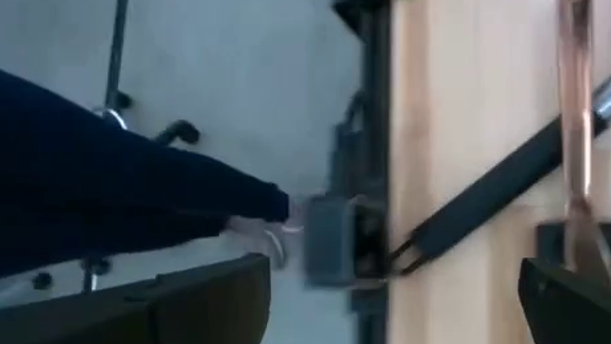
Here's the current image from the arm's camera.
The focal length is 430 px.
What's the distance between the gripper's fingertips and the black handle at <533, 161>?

roughly 12.9 centimeters

